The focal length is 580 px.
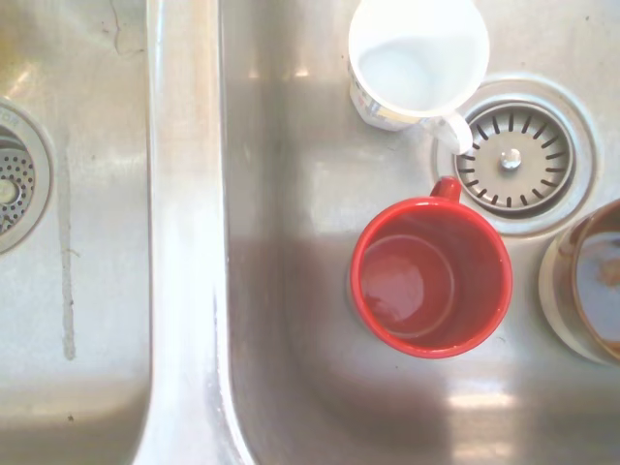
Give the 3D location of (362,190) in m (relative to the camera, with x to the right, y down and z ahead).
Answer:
(0.033, -0.034, 0.429)

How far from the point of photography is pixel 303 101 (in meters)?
0.431

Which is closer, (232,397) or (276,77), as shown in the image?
(232,397)

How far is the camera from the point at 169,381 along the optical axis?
221 mm

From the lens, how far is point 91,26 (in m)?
0.434

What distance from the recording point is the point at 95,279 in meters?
0.424

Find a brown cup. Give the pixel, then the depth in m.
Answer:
(591, 282), 0.421 m

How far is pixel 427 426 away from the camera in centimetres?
41.4

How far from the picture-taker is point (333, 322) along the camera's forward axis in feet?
1.385

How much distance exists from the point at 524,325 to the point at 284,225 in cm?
18.9

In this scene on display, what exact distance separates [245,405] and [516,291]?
25.7 centimetres

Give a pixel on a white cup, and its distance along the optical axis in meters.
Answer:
[418,57], 0.413 meters

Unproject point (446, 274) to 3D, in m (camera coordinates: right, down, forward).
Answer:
(0.093, 0.028, 0.421)

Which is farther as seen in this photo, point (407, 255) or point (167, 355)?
point (407, 255)

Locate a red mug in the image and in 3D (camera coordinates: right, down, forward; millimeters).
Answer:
[431,278], at (82, 31, 422)

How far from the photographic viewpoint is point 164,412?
0.220m

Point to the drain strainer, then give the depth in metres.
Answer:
(511, 159), 0.433 metres

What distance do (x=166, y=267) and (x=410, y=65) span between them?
0.872ft

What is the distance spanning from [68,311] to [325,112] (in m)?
0.236

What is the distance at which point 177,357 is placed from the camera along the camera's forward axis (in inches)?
8.74
